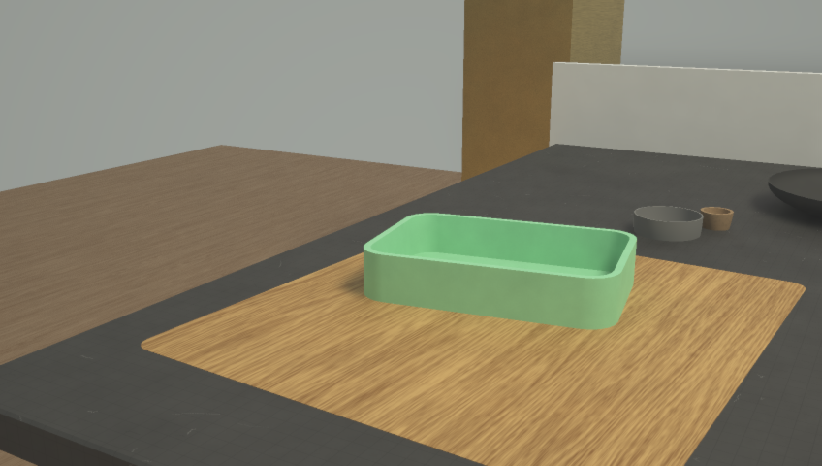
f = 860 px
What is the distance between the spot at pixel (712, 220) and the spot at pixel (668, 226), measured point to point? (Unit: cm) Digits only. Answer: 7.1
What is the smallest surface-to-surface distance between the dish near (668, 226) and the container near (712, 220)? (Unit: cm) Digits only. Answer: 1.0
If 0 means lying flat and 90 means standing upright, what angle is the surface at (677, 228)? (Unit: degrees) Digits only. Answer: 88
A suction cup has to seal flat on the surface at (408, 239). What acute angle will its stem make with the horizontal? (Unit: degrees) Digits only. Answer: 0
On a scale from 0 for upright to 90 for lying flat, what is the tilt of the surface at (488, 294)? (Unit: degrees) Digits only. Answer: 0
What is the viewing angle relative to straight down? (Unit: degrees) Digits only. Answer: 74
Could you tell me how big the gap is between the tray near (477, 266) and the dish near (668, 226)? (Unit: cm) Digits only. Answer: 12.7
